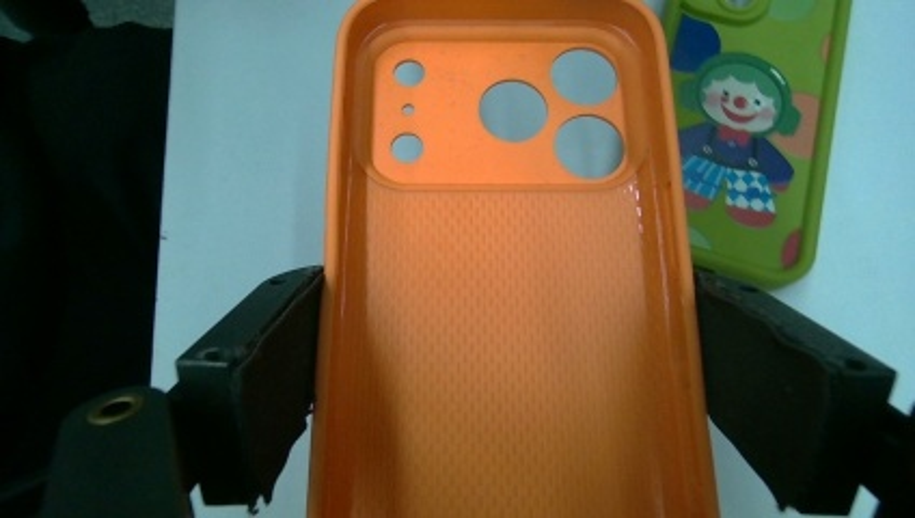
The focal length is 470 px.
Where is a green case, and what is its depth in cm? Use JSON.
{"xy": [758, 48], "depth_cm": 19.6}
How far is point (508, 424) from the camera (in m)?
0.085
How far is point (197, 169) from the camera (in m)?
0.192
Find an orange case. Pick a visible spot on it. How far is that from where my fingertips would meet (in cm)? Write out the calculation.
Where the fingertips would meet: at (494, 286), depth ≈ 11.2 cm
Orange case: at (510, 404), depth ≈ 8.6 cm
Ahead = object depth − fingertip depth = 8.6 − 11.2 = -2.6 cm
Right of the fingertips ≈ 0.1 cm
Down from the fingertips ≈ 2.0 cm
Straight-line distance = √(ahead² + right² + down²) = √((-2.6)² + 0.1² + 2.0²) = 3.3 cm
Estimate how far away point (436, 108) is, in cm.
9.8
